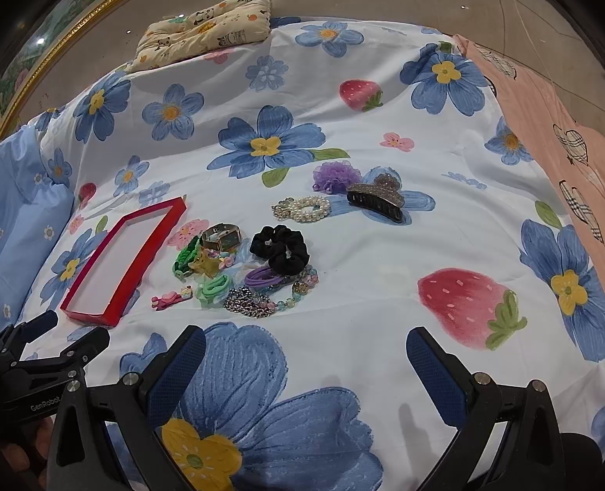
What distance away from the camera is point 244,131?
0.564 m

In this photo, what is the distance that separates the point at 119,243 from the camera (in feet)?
1.370

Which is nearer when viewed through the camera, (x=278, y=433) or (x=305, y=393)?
(x=278, y=433)

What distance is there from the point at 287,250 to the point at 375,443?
0.213 m

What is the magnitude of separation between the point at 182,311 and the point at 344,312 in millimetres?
178

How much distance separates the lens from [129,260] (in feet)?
1.181

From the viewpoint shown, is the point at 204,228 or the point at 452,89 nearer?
the point at 204,228

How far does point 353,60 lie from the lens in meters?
0.485

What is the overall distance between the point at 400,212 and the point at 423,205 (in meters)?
0.063

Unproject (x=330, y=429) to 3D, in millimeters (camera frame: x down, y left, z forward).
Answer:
(129, -19, 132)

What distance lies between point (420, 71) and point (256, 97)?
44.7 cm

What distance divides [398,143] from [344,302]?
43.2 cm

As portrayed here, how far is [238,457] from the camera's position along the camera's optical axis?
0.392 feet

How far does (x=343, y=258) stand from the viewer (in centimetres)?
26.7

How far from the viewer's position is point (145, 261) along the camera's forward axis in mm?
325

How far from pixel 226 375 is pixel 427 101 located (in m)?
0.670

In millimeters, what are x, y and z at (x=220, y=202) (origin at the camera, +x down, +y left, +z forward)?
(-78, 147, 408)

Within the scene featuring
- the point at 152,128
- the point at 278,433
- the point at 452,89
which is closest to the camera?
the point at 278,433

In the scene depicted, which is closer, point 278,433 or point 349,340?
point 278,433

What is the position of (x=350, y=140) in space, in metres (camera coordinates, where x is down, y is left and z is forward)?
(-0.242, -0.109, 0.508)

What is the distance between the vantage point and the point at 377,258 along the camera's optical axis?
0.257 meters

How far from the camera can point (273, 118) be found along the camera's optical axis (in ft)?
1.828

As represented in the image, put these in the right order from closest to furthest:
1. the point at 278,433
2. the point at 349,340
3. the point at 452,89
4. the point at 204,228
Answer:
the point at 278,433 < the point at 349,340 < the point at 204,228 < the point at 452,89
